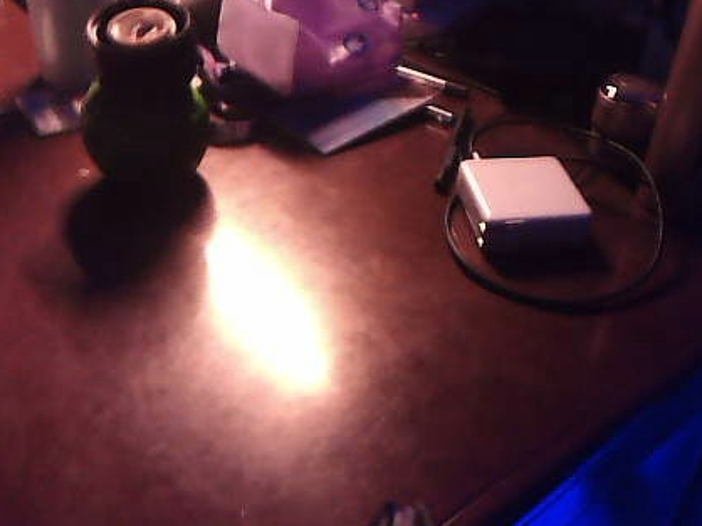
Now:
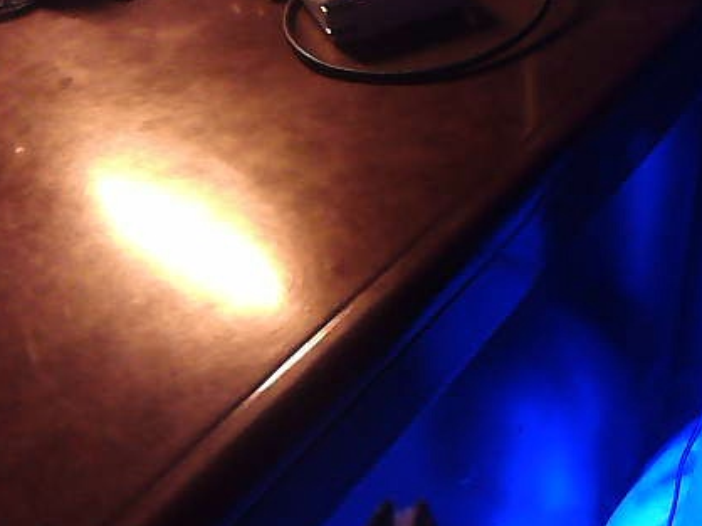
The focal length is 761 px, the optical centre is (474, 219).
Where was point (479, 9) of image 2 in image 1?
[597, 250]
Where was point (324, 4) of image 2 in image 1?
[486, 222]
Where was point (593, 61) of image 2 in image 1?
[680, 330]
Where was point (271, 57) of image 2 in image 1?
[431, 249]
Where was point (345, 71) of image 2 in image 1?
[488, 281]
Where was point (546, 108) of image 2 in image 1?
[637, 364]
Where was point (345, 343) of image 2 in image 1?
out of view
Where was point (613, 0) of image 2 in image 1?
out of view
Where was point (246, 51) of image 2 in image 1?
[412, 236]
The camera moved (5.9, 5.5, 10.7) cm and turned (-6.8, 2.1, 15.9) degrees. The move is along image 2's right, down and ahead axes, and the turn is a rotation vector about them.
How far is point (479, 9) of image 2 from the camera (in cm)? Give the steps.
In image 1: (597, 250)
Lens distortion: small
With the camera's turn undone = (597, 250) rotated by (6.8, -2.1, -15.9) degrees = (561, 130)
Shift in y = 130 − 9 = 121 px
Pixels from centre = 130 − 219 = -89 px
Depth = (focal length × move down − pixels from centre × move ahead) ÷ shift = (761 × 5.5 − (-89) × 10.7) ÷ 121 = (4185.5 − (-952.3)) ÷ 121 = 5137.8 ÷ 121 = 42.5 cm
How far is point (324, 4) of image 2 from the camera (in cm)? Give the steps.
In image 1: (486, 222)
Lens distortion: small
With the camera's turn undone = (486, 222) rotated by (6.8, -2.1, -15.9) degrees = (446, 133)
Shift in y = 133 − 4 = 129 px
Pixels from centre = 133 − 219 = -86 px
Depth = (focal length × move down − pixels from centre × move ahead) ÷ shift = (761 × 5.5 − (-86) × 10.7) ÷ 129 = (4185.5 − (-920.2)) ÷ 129 = 5105.7 ÷ 129 = 39.6 cm
